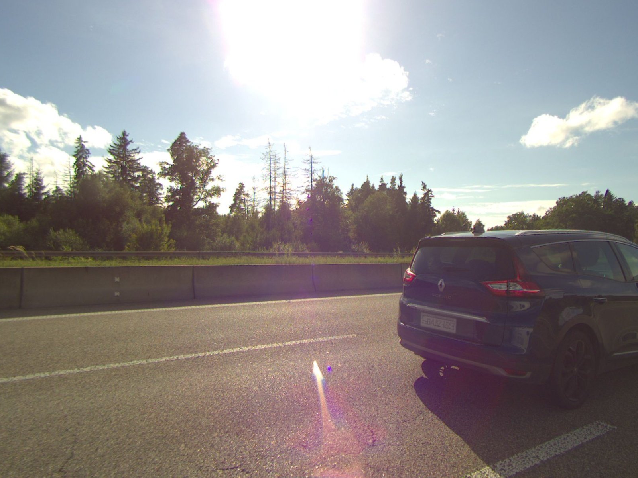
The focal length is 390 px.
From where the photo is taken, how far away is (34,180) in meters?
63.3

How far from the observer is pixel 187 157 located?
67.9m

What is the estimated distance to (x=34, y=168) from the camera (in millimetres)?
63367

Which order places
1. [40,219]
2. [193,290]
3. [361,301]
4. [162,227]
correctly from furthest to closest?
1. [40,219]
2. [162,227]
3. [193,290]
4. [361,301]

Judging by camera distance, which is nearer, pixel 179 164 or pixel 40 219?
pixel 40 219

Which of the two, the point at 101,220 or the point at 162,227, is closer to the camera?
the point at 162,227

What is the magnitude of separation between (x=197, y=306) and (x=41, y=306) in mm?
3120

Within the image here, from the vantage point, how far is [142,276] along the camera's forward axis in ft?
30.3

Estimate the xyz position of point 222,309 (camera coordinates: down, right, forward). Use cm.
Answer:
(142, -202, 812)

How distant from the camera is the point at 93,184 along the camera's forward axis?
198ft

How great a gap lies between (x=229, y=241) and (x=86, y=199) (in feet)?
74.3

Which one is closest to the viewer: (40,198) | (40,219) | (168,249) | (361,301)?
(361,301)

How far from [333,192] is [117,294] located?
233ft

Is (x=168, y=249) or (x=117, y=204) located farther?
(x=117, y=204)

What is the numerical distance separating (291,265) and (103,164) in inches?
3059

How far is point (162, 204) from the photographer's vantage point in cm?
6912

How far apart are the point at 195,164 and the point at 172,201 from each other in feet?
23.6

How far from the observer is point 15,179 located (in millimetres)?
61941

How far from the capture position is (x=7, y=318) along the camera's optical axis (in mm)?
6701

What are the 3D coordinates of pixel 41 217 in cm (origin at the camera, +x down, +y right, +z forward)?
(-282, -3828, 5339)

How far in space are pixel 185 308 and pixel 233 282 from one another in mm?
2346

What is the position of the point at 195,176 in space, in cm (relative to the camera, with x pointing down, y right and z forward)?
(-1065, -2198, 6950)

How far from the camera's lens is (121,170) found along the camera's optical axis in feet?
249
